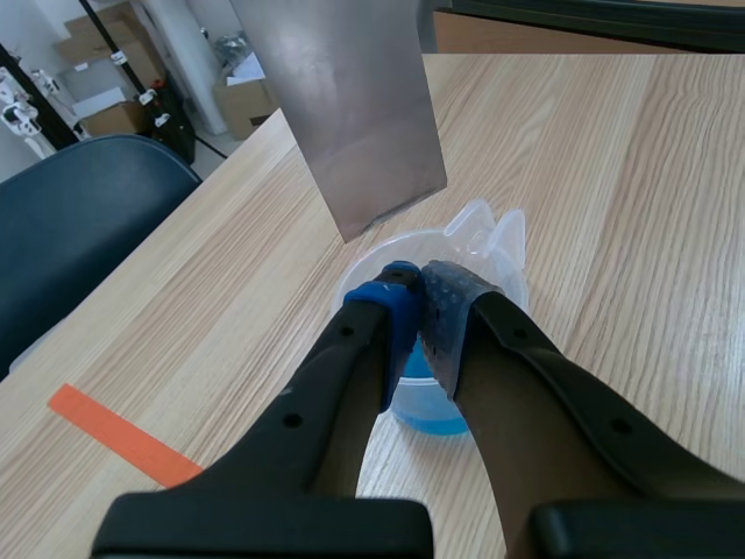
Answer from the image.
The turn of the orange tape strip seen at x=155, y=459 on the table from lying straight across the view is 29 degrees.
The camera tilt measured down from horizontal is 47 degrees.
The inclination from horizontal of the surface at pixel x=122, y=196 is 60 degrees.
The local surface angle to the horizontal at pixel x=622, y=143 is 0 degrees.
